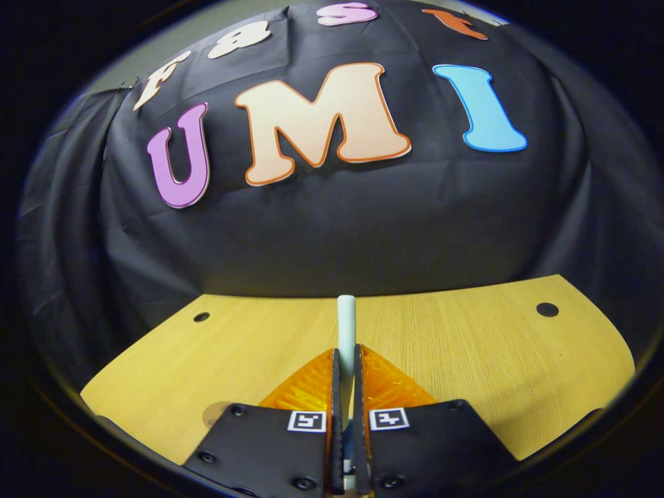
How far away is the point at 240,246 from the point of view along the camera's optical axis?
55.0cm

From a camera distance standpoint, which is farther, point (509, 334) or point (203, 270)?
point (203, 270)

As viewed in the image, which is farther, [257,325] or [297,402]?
[257,325]

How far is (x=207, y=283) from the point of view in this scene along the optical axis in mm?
605

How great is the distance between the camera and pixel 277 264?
0.539m

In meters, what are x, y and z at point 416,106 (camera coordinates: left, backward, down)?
(-0.164, -0.342, -0.334)

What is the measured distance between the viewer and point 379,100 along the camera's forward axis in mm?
351

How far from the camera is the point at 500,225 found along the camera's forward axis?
37.1 centimetres

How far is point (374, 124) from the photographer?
0.372 m

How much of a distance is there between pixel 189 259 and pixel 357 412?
0.658 meters

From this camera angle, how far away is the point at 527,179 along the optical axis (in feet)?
1.037

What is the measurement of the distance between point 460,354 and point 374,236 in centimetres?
30.4

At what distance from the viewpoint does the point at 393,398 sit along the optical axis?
75 mm

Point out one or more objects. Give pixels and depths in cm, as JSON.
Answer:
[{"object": "table", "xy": [429, 342], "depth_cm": 30.5}, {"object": "toothbrush handle", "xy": [346, 328], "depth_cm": 13.8}]

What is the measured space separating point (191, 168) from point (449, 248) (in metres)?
0.673

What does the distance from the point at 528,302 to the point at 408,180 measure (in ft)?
1.234

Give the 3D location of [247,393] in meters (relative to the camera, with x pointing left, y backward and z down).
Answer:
(0.135, -0.255, 0.249)
